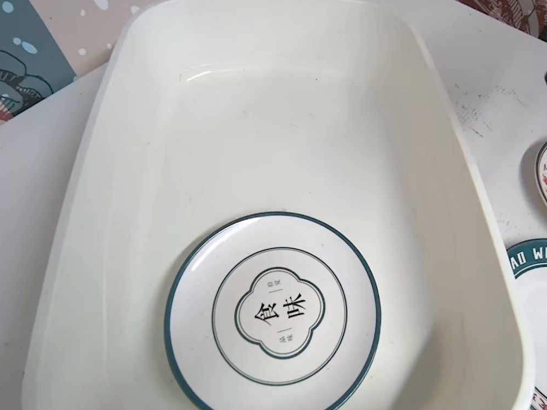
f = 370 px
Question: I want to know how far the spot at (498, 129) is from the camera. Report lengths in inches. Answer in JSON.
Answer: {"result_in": 17.7}

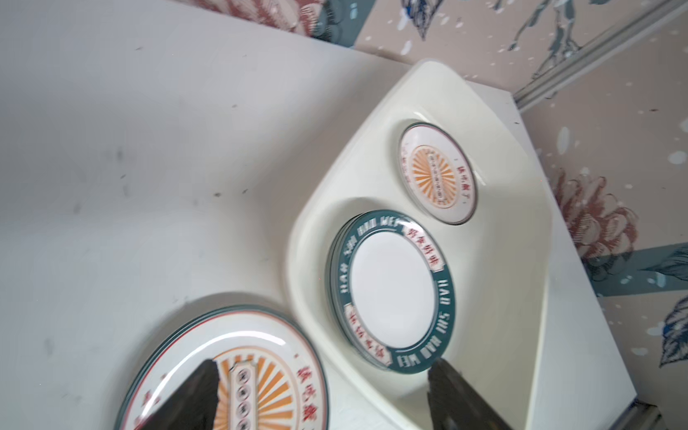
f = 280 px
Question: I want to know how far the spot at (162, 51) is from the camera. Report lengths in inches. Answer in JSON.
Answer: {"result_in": 12.5}

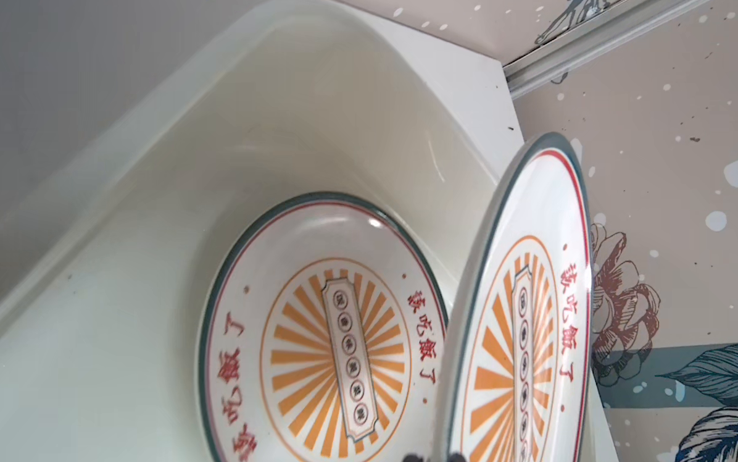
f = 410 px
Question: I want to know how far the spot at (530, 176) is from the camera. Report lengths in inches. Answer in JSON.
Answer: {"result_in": 5.2}

